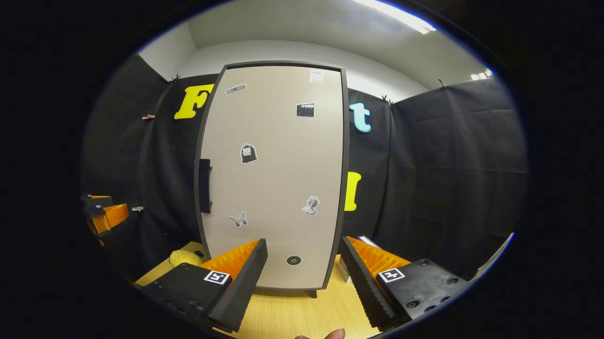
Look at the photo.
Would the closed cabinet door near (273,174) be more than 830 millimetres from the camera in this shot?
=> No.
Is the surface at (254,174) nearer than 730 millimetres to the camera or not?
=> Yes.
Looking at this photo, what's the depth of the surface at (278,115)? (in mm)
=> Approximately 361 millimetres.
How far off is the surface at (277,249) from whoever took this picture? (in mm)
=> Approximately 374 millimetres.
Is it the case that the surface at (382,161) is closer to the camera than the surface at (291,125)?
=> No.
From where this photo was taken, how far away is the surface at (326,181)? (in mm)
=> Approximately 378 millimetres.
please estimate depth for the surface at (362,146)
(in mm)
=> Approximately 1006 millimetres.
